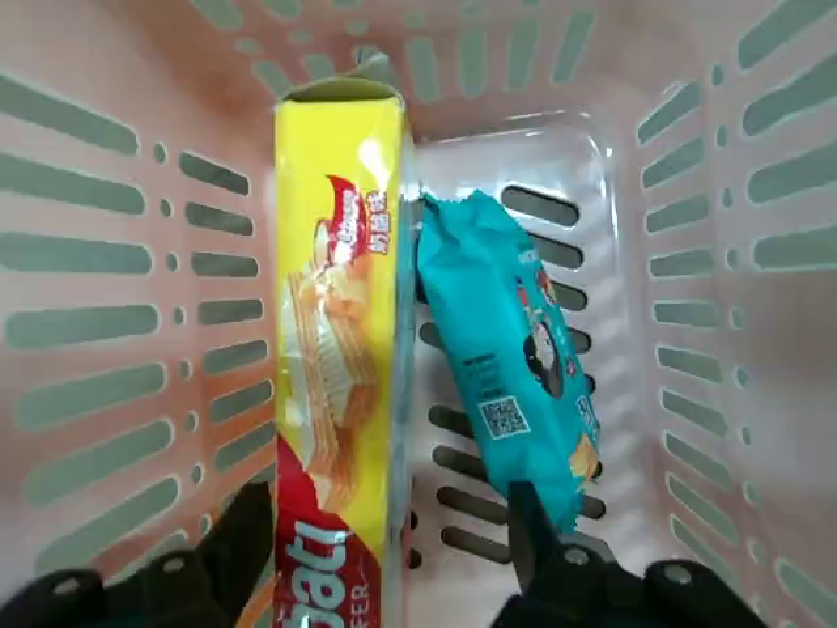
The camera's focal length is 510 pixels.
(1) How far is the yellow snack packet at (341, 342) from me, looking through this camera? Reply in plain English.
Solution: About 0.127 m.
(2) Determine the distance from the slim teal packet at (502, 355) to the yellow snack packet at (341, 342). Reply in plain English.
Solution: My estimate is 0.066 m.
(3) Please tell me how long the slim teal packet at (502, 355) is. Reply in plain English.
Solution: Approximately 0.125 m.
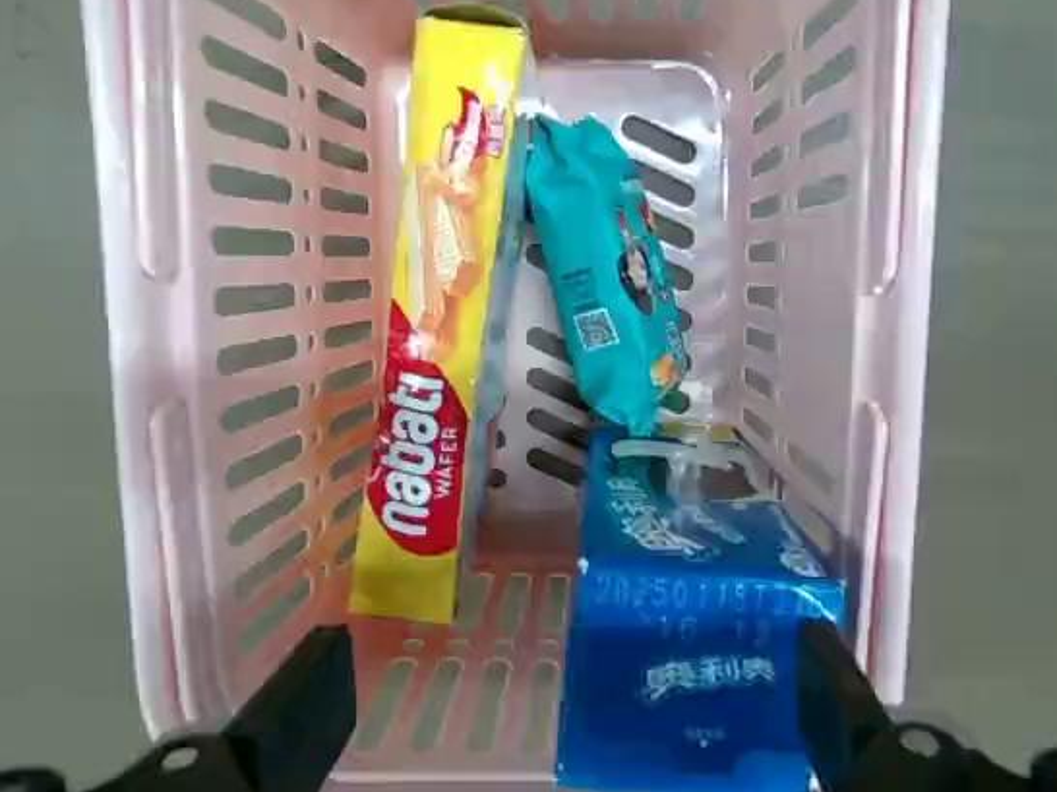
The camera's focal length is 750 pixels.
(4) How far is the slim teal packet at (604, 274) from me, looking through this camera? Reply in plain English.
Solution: About 0.281 m.
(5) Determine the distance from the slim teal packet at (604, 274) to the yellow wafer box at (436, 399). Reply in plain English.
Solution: My estimate is 0.082 m.
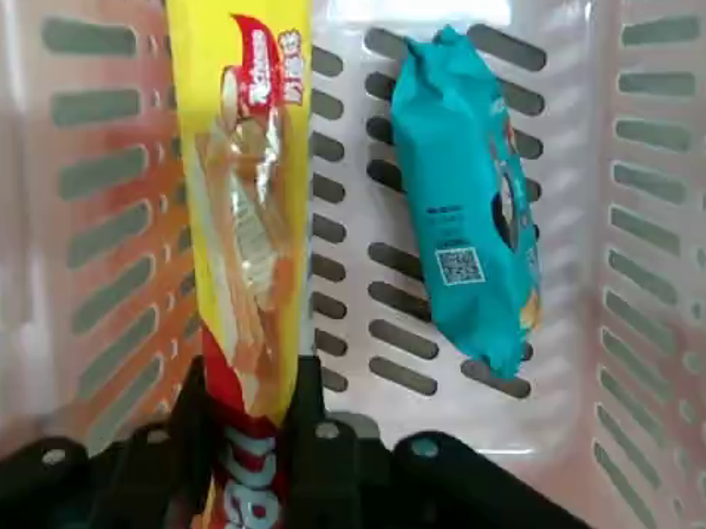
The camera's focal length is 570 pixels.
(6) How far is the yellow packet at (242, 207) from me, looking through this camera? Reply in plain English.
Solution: About 0.123 m.
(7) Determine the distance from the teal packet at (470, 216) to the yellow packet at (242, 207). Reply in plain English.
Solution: My estimate is 0.104 m.
